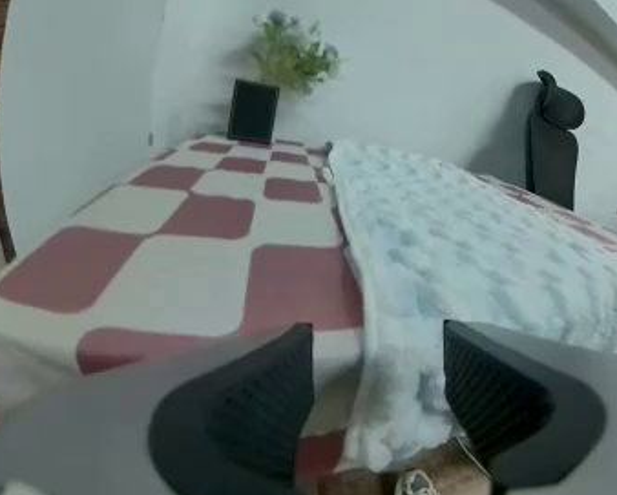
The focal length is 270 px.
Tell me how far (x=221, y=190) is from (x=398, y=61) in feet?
2.116

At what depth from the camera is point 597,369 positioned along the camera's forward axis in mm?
42

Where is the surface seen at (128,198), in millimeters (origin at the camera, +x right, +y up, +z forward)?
(-164, 38, 239)

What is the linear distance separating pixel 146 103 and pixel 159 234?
0.423 meters

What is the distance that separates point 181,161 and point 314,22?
0.514m

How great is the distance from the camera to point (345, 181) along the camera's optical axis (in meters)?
0.313

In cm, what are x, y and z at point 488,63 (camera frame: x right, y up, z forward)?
(55.4, 58.1, 62.0)

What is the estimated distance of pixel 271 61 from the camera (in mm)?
521

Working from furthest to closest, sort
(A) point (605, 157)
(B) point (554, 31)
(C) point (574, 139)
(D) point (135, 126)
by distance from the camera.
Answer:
1. (A) point (605, 157)
2. (C) point (574, 139)
3. (B) point (554, 31)
4. (D) point (135, 126)

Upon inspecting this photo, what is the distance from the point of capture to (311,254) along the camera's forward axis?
19.9 centimetres

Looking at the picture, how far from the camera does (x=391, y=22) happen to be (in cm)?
56.0

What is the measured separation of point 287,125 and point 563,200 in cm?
102.0

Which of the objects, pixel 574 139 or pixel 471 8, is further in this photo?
pixel 574 139

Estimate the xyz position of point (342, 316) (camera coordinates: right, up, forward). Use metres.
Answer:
(0.017, -0.037, 0.146)

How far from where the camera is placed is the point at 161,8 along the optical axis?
37.9 centimetres

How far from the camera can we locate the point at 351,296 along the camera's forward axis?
160mm

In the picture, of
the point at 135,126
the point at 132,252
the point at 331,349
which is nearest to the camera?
the point at 331,349

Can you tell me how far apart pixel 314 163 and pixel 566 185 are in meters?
1.003

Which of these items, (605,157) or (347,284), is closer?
(347,284)

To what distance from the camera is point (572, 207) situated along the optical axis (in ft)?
2.554

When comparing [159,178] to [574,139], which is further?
[574,139]

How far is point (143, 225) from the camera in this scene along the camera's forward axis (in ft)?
0.662
